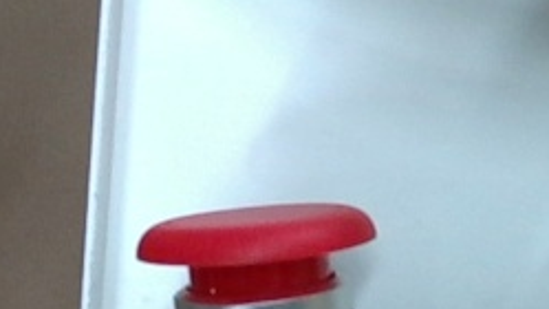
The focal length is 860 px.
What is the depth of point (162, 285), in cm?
23.3
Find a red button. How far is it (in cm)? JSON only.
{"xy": [243, 252], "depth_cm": 13.6}
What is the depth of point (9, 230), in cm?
32.8
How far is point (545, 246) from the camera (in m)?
0.22
